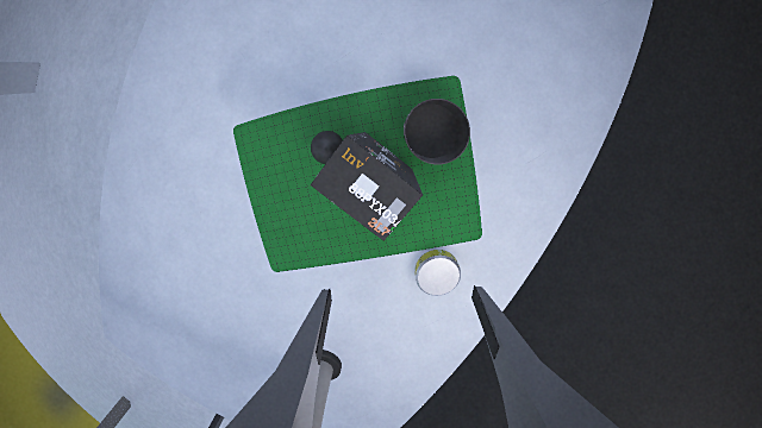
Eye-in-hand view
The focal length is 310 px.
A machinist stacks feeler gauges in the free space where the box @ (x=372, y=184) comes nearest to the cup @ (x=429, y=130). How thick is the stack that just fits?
2.3 cm.

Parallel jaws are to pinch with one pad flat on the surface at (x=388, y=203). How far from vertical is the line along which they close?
0 deg.

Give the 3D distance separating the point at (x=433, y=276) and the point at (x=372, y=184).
28.5 cm.

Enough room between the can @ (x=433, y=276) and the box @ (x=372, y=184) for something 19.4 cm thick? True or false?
False.

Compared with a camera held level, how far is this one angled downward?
74 deg.

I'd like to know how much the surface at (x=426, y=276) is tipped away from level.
0 deg.

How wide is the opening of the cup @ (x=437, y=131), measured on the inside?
9.6 cm.

